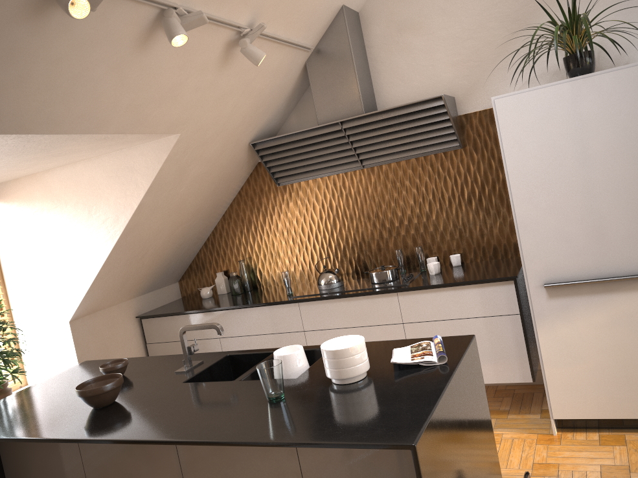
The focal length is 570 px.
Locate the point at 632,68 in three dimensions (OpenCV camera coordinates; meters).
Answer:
(1.61, -0.88, 2.91)

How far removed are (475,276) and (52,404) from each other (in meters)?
2.52

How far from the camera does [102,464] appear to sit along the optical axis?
2757mm

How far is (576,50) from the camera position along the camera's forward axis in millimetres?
2985

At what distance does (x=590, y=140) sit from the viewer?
10.00 ft

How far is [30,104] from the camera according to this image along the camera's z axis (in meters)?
2.49

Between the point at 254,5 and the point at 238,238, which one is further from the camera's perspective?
the point at 238,238

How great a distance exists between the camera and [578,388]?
10.8ft

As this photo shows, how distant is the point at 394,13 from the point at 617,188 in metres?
2.06

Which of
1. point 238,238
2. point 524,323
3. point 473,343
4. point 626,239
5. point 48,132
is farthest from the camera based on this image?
point 238,238

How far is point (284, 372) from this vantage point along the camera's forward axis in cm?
261

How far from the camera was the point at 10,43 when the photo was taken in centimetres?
219

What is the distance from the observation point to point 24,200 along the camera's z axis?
4267 millimetres

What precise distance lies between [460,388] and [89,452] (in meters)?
1.78

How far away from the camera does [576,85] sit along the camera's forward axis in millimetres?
3028

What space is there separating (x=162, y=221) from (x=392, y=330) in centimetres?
185

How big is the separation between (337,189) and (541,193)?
69.1 inches

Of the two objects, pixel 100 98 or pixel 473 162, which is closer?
pixel 100 98

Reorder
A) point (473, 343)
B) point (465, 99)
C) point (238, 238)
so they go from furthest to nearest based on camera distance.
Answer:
point (238, 238)
point (465, 99)
point (473, 343)

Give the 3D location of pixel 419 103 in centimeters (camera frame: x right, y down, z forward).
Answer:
(68, -92, 386)

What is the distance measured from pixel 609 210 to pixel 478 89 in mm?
1351

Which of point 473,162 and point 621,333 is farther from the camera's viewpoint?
point 473,162

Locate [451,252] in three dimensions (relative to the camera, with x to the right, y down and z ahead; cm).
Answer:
(99, 10, 427)
